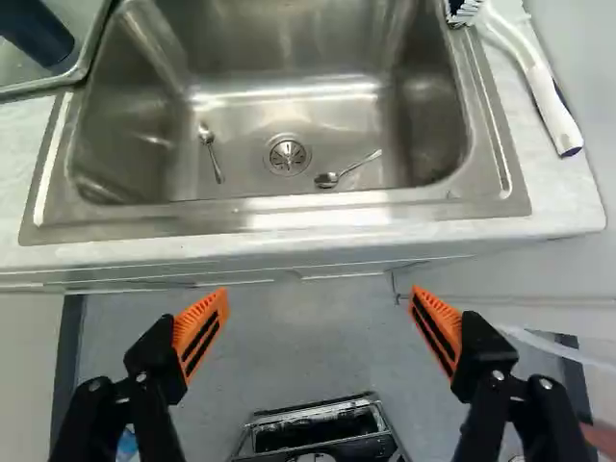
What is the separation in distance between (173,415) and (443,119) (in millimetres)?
1370

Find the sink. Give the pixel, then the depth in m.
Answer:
(241, 111), 0.539 m

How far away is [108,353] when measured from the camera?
101.3 cm

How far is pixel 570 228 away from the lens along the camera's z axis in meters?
0.264

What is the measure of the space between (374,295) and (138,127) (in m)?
0.989

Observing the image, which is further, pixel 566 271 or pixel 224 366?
pixel 224 366

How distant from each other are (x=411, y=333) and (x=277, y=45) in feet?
3.633

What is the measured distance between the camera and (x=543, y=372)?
101.0cm

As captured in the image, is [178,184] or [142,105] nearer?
[142,105]

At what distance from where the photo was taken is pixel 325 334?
1.027 m

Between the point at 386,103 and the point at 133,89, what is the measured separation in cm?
49.5

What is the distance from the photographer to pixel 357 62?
0.498 m

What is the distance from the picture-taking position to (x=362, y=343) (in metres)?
1.018

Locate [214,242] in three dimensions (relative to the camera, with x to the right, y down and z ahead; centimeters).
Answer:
(-12.0, 0.3, 27.0)

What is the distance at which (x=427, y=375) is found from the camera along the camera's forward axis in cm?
98.8

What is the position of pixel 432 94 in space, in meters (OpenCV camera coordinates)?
(0.188, -0.236, 0.371)

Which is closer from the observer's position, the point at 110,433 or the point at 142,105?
the point at 110,433

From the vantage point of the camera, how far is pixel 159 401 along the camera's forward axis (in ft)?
0.309
